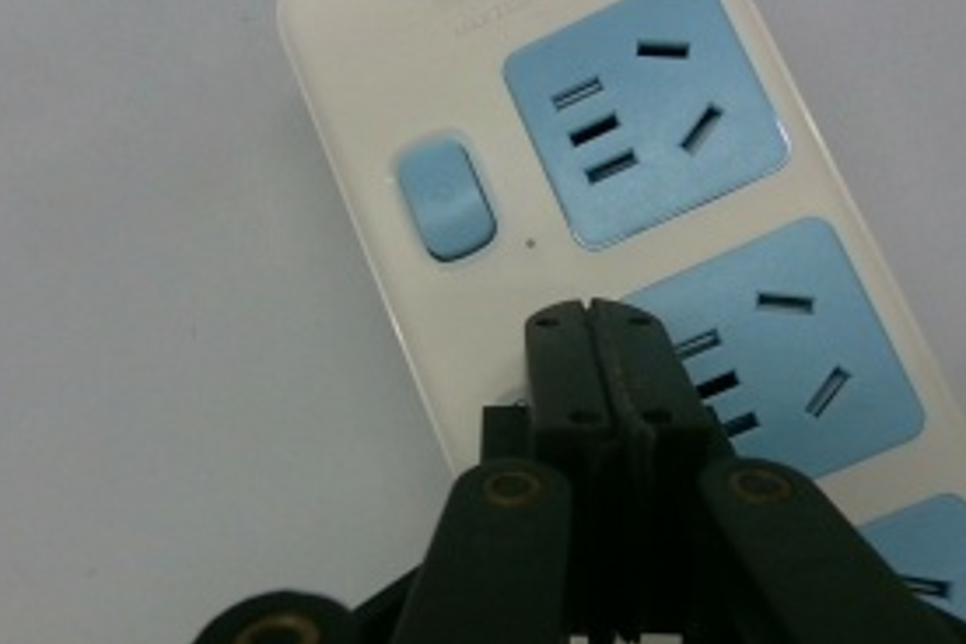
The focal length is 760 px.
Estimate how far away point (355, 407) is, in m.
0.147
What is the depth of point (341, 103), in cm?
12.2
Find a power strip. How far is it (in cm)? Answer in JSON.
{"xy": [572, 145], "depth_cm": 11.4}
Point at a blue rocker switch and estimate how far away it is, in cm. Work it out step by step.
Pixel: (449, 211)
Edge pixels: (424, 146), (468, 253)
Size in pixels = √((468 - 424)² + (253 - 146)²) = 116 px
Actual size ≈ 1.8 cm
Depth = focal length × actual size / size in pixels = 760 × 1.8 / 116 = 11.8 cm
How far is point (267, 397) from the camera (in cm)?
15.0
